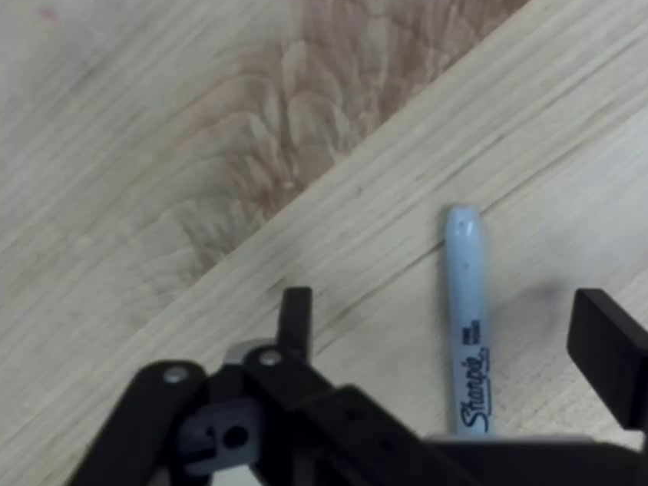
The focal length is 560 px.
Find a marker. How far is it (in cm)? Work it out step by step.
Location: (468, 301)
Edge pixels: (448, 322), (488, 320)
Size in pixels = √((488 - 448)² + (322 - 320)²) = 40 px
True size ≈ 1.2 cm
Distance = focal length × true size / size in pixels = 560 × 1.2 / 40 = 16.8 cm
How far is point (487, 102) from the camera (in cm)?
15.2
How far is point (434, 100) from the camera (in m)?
0.15
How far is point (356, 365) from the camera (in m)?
0.18
